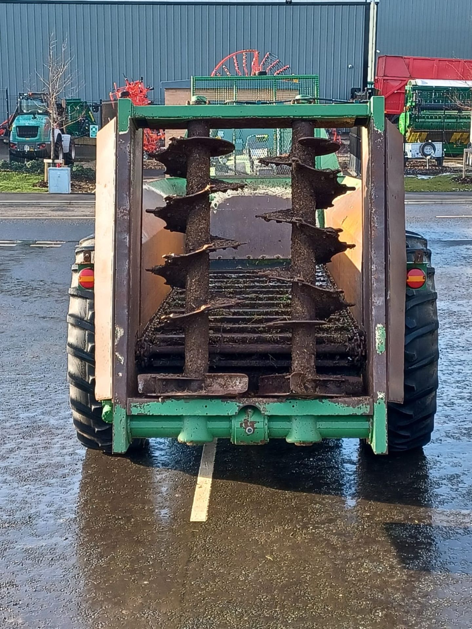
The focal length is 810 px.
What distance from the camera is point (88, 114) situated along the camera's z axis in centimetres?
3023

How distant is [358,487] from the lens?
4.83 metres

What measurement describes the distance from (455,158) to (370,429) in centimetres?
2934

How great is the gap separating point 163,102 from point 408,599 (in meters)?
32.2

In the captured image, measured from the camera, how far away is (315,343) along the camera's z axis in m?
4.41

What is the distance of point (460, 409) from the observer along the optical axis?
20.1ft

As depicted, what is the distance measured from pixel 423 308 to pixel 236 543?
5.49 feet

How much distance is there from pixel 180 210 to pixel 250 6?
117 feet

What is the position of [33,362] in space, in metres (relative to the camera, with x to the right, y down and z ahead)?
(-1.85, 0.44, 7.42)

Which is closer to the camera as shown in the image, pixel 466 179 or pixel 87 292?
pixel 87 292

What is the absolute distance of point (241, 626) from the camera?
3465 millimetres

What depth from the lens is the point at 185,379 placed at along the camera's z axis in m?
4.16

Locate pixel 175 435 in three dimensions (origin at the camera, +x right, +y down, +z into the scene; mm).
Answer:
(-311, 625, 4176)

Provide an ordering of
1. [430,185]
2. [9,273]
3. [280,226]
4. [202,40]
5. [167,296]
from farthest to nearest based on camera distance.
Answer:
[202,40]
[430,185]
[9,273]
[280,226]
[167,296]

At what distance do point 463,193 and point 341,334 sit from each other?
63.8 ft

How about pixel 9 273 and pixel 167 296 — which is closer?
pixel 167 296

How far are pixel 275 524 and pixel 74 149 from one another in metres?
26.5

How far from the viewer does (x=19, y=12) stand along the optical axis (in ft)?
125

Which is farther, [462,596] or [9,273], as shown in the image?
[9,273]

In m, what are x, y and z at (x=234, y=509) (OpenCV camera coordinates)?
(-0.01, 1.09, 4.56)

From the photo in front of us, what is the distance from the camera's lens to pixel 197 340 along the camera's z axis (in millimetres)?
4195

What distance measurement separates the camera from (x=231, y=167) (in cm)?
771

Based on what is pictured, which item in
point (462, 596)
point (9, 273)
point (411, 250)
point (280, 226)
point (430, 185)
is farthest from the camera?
point (430, 185)
